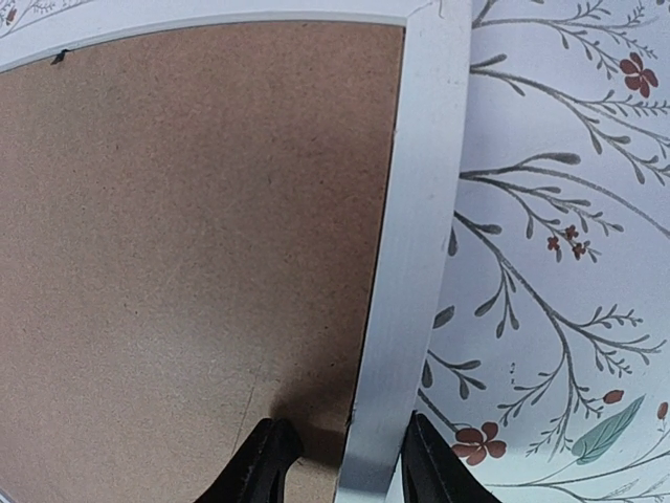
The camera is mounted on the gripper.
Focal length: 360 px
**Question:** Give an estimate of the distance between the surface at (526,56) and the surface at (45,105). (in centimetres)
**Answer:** Roughly 16.2 cm in a straight line.

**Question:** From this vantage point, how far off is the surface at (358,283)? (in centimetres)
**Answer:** It's roughly 9.1 cm from the lens.

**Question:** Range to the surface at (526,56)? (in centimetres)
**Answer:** 7.8 cm from the camera.

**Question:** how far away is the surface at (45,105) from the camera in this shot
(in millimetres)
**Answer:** The camera is 95 mm from the surface at (45,105).

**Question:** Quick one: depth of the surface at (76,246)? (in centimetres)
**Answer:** Maybe 10.0 cm.

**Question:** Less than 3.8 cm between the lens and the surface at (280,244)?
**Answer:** no

